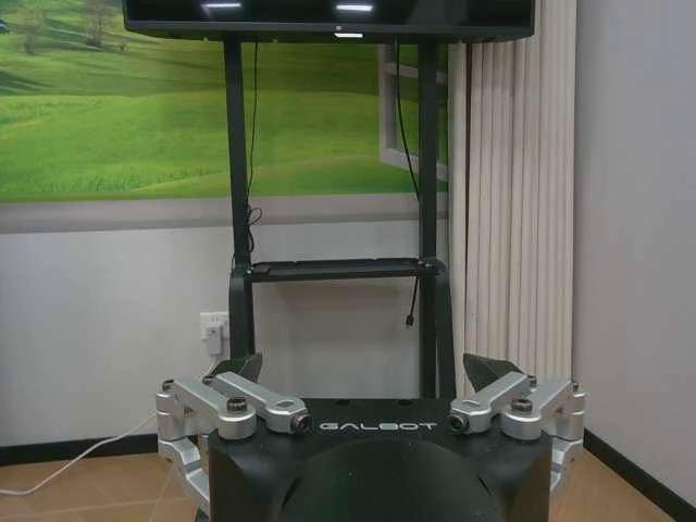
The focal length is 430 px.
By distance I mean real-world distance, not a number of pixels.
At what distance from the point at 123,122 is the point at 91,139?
99 millimetres

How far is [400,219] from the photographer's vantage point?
4.325 feet

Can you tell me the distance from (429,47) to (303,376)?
102.0 centimetres

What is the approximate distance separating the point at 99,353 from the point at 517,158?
133.9cm

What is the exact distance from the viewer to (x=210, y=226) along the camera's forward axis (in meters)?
1.245

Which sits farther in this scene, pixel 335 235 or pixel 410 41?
pixel 335 235

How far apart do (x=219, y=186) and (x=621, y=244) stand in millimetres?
1113

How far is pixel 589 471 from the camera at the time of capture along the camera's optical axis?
46.28 inches

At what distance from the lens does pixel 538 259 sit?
1.234 m

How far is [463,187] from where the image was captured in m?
1.199

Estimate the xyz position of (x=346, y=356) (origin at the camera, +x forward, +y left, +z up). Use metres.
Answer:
(1.358, -0.011, -0.290)

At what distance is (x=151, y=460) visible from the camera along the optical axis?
4.115ft

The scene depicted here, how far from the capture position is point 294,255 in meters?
1.292

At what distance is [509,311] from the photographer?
4.096 ft

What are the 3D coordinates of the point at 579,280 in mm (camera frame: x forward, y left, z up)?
(1268, -708, -44)

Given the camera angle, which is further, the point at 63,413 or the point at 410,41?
the point at 63,413

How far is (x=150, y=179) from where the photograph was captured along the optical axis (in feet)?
3.953

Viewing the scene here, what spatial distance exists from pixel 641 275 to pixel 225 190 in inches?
44.46

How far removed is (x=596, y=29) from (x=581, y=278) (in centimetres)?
69.2

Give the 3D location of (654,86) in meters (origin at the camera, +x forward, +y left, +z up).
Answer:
(0.995, -0.734, 0.423)

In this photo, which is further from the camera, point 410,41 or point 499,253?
point 499,253
